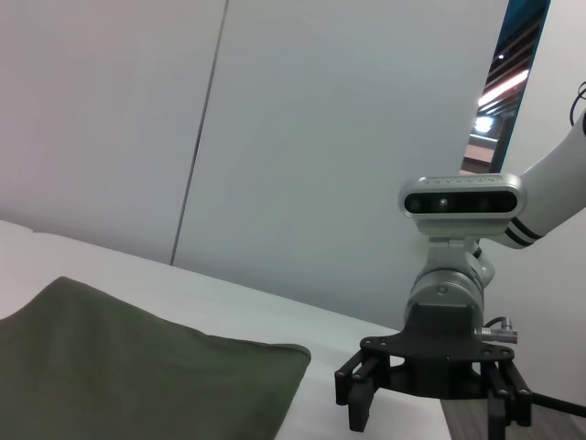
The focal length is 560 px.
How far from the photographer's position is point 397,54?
776 mm

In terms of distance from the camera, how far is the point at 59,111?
2.797 ft

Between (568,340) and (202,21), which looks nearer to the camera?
(202,21)

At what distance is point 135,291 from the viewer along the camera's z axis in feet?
2.187

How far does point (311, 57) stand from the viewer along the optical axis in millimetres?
792

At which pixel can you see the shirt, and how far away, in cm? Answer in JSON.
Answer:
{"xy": [138, 376], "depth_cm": 36.4}

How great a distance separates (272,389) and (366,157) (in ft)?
1.534

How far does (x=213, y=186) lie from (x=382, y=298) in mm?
298

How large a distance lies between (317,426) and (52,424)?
212 mm

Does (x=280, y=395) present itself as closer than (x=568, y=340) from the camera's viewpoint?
Yes

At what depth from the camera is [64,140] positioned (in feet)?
2.808

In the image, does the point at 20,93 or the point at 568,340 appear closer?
the point at 20,93

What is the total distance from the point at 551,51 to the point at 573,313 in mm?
1106

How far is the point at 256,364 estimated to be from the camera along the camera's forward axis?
1.400ft

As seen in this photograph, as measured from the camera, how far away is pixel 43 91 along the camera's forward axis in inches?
33.58

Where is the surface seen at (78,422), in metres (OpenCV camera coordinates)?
(-0.115, 0.109, 0.310)

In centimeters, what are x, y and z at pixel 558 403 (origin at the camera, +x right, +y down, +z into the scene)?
(110.2, 73.6, 229.2)

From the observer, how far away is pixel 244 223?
83.0 cm
